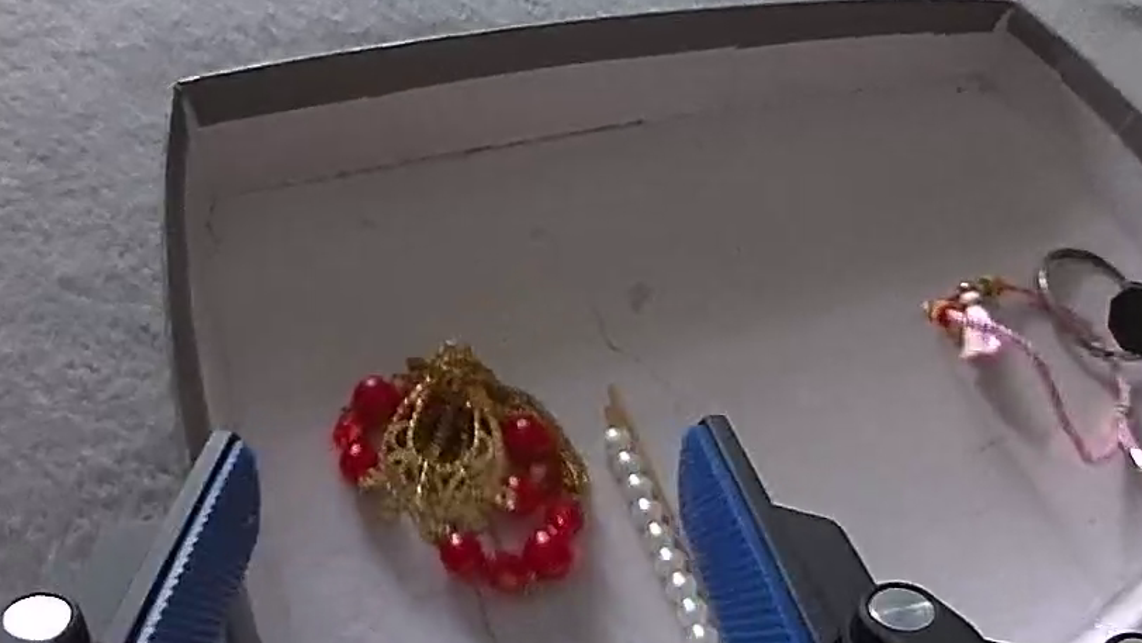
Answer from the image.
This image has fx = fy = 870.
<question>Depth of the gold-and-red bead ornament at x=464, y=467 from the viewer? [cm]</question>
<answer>15.8</answer>
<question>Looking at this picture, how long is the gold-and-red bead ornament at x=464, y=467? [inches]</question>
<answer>2.1</answer>
